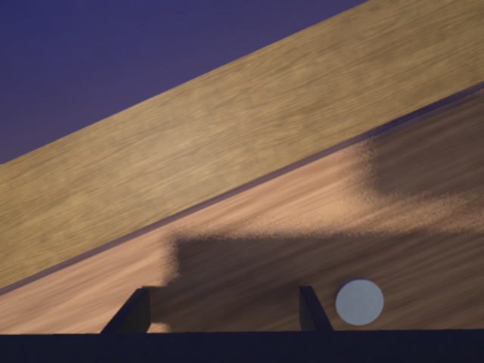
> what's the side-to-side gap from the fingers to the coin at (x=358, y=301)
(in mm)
right 51 mm
